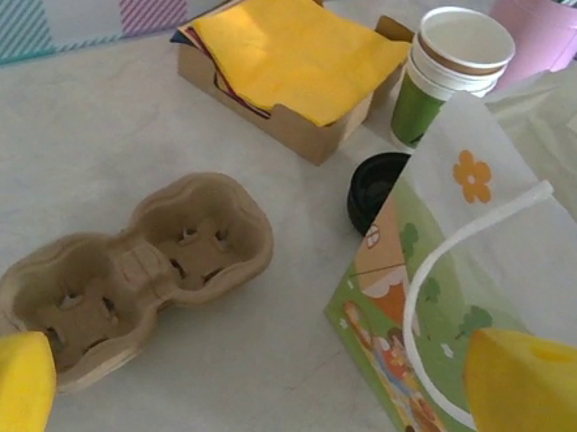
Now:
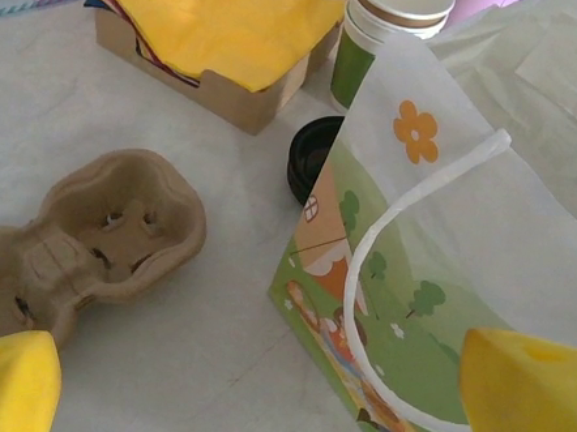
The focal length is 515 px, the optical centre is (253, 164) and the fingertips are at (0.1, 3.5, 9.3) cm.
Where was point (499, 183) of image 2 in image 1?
[541, 225]
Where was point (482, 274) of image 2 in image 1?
[525, 302]
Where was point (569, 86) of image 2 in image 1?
out of view
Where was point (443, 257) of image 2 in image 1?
[491, 286]
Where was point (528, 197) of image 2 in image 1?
[565, 238]
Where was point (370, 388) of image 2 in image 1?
[418, 404]
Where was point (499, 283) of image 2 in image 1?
[540, 310]
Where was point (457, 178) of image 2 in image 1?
[506, 218]
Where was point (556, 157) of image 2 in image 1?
out of view
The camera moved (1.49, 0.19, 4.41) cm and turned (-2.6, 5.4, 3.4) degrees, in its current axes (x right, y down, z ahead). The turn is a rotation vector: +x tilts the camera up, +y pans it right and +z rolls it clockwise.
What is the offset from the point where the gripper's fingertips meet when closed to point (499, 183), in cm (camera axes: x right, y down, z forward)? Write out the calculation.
In image 1: (541, 225)
Lens distortion: small, but the parallax is too slight for a reliable depth
Depth ≈ 16.5 cm
Right of the camera = (x - centre x) * depth / focal length = (499 - 253) * 16.5 / 515 = 7.9 cm
Down from the camera = (y - centre y) * depth / focal length = (183 - 164) * 16.5 / 515 = 0.6 cm
Offset = (right, down, depth) - fingertips = (7.9, 0.6, 16.5) - (0.1, 3.5, 9.3) = (7.8, -2.9, 7.2) cm
Would the fingertips close on that exact spot? no
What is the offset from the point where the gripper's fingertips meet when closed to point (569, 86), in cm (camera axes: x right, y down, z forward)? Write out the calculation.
In image 1: out of view, so can't triangulate
Depth ≈ 26.1 cm
Right of the camera ≈ 16.2 cm
Down from the camera ≈ -4.0 cm
Offset = (right, down, depth) - fingertips = (16.2, -4.0, 26.1) - (0.1, 3.5, 9.3) = (16.1, -7.5, 16.8) cm
Would the fingertips close on that exact spot? no
